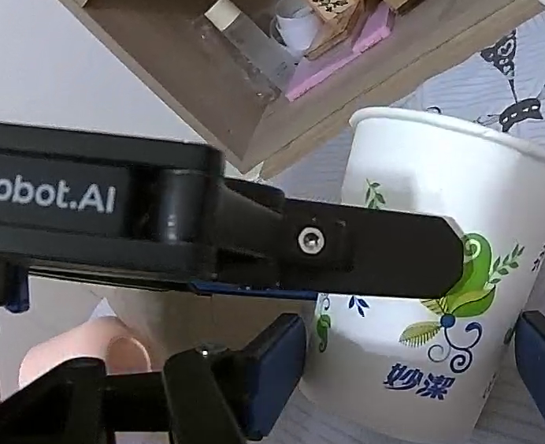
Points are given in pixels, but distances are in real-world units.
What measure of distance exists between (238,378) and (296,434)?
12.4 centimetres

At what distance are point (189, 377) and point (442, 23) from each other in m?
0.586

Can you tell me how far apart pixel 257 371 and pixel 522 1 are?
52.6 cm

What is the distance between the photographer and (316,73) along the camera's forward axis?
2.438ft

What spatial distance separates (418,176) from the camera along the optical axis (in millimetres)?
121

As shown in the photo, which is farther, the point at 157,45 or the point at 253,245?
the point at 157,45

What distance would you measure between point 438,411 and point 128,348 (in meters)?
0.232

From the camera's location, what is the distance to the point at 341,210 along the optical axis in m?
0.113

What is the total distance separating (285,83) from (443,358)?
75.2cm

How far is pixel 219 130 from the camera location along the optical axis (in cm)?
77.7

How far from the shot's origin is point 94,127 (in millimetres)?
1285

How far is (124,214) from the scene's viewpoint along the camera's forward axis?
0.081 meters

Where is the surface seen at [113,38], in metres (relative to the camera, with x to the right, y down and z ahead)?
(-0.207, -0.224, 0.697)

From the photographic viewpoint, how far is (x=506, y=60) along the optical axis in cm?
27.5

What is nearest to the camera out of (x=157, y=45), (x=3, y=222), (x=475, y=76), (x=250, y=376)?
(x=3, y=222)

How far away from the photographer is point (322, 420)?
0.697 feet

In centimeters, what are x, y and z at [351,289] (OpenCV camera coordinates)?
(1.5, 1.3, 11.5)

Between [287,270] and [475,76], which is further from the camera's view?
[475,76]

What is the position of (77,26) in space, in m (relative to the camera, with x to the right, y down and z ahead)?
(-0.412, -0.383, 1.107)

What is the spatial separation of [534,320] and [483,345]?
13mm

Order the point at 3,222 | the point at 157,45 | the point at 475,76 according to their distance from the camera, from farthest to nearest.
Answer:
1. the point at 157,45
2. the point at 475,76
3. the point at 3,222

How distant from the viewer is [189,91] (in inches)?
29.93
